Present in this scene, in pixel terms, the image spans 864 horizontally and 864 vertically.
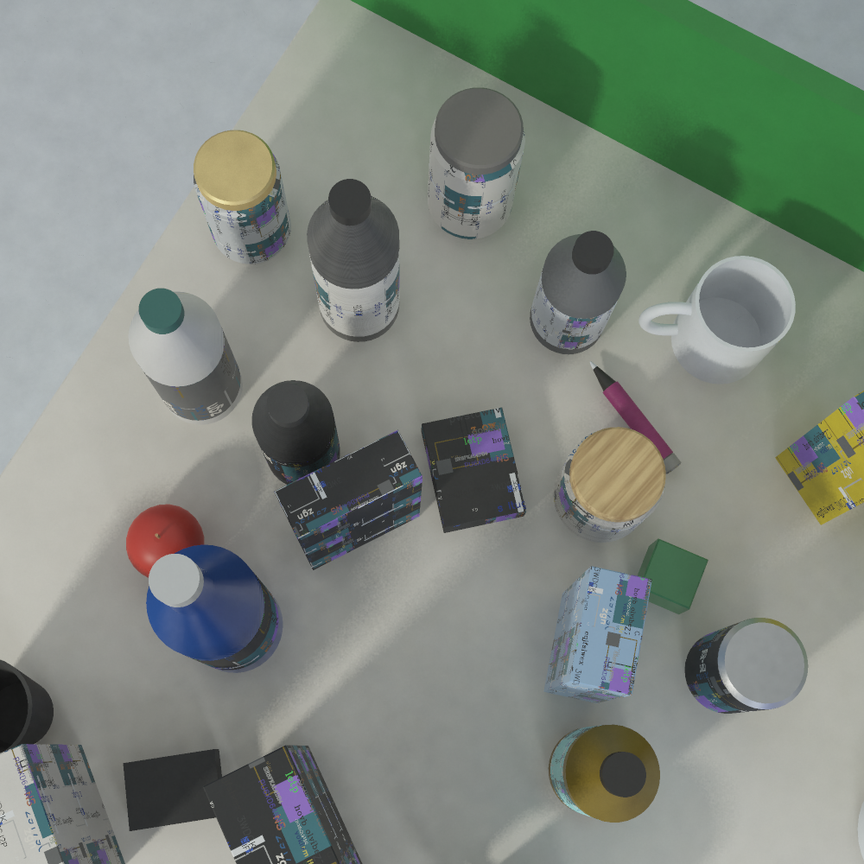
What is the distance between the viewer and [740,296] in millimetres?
1120

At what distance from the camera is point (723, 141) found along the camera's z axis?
1.079 m

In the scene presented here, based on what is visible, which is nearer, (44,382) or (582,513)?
(582,513)

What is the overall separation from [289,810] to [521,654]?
0.965 feet

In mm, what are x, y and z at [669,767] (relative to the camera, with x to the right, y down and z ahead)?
(190, 269, 1043)

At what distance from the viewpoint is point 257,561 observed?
3.525 ft

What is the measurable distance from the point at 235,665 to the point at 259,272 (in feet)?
1.148

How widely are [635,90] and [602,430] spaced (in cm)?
29.5

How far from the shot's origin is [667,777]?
1.041m

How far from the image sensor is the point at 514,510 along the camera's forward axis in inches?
41.79

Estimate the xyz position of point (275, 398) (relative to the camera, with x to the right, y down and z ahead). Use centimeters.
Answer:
(-11.4, -2.4, 94.4)

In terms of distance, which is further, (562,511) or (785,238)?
(785,238)

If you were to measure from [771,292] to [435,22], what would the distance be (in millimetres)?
380

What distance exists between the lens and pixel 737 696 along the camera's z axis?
94.0 cm

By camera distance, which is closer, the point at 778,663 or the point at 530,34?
the point at 778,663

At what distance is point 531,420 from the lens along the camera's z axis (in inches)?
43.64

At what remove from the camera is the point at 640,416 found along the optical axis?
43.13 inches
